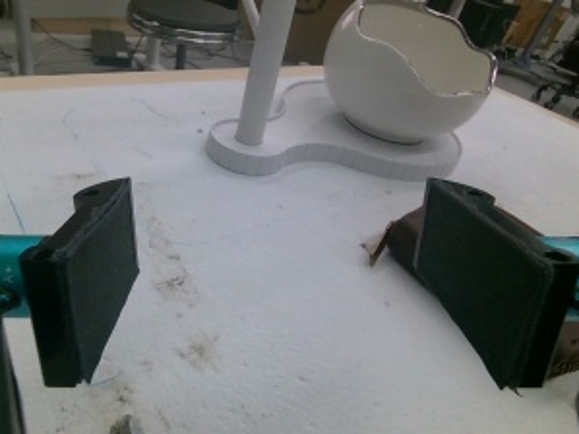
(1) Looking at the picture, what's the actual width of the white egg-shaped bowl?
a: 46 cm b: 24 cm c: 13 cm
Solution: c
(2) What's the distance from my viewpoint to the white egg-shaped bowl?
a: 14 cm b: 29 cm
Solution: b
